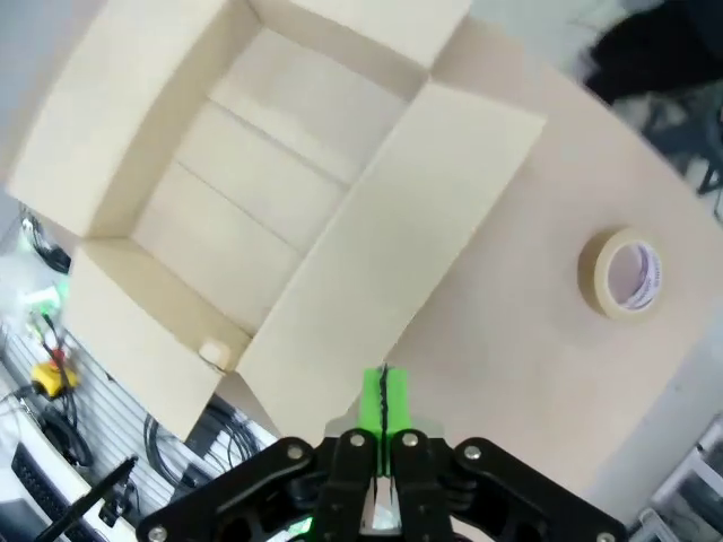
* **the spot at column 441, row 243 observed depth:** 11.2 inches
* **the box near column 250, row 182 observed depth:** 18.5 inches
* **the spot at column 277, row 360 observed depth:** 14.2 inches
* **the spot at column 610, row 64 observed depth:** 40.3 inches
